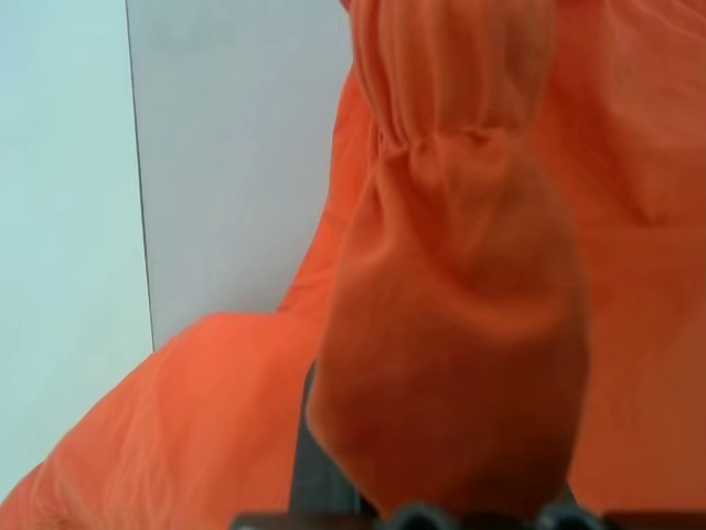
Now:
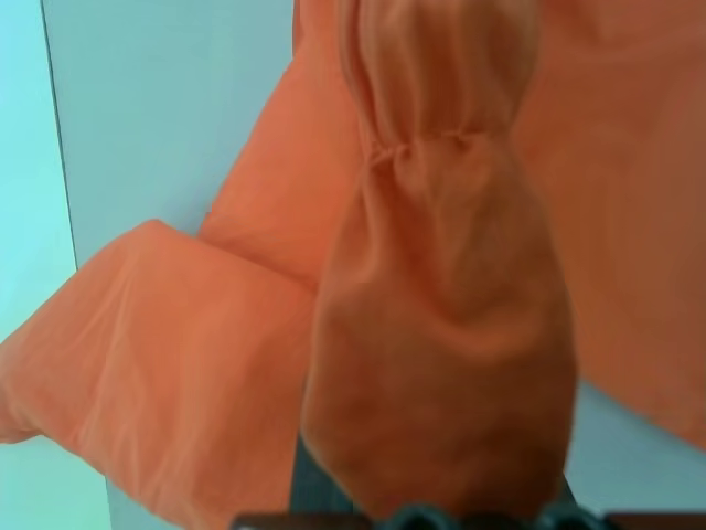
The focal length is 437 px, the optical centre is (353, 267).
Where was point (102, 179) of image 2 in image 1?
[167, 263]
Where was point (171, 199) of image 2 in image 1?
[229, 287]
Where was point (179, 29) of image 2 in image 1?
[249, 141]
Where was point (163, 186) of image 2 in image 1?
[223, 275]
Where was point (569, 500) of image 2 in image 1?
on the gripper
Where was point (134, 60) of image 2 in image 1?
[206, 162]
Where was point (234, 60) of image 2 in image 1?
[295, 172]
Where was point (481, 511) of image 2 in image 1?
on the gripper
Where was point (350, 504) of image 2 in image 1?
on the gripper
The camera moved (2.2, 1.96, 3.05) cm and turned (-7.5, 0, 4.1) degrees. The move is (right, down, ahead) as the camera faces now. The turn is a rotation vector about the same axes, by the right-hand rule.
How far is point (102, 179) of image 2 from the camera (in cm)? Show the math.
In image 1: (167, 263)
Lens distortion: small
Corrected for the turn = (167, 263) rotated by (7.5, 0, -4.1) degrees = (164, 219)
Shift in x = 164 - 102 = 62 px
Pixels from centre = 164 - 353 = -189 px
Depth = (focal length * move right - pixels from centre * move ahead) / shift = (437 * 2.2 - (-189) * 3.05) / 62 = (961.4 - (-576.45)) / 62 = 1537.85 / 62 = 24.8 cm
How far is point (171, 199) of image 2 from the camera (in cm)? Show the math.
In image 1: (229, 287)
Lens distortion: small
Corrected for the turn = (229, 287) rotated by (7.5, 0, -4.1) degrees = (229, 239)
Shift in x = 229 - 171 = 58 px
Pixels from centre = 229 - 353 = -124 px
Depth = (focal length * move right - pixels from centre * move ahead) / shift = (437 * 2.2 - (-124) * 3.05) / 58 = (961.4 - (-378.2)) / 58 = 1339.6 / 58 = 23.1 cm
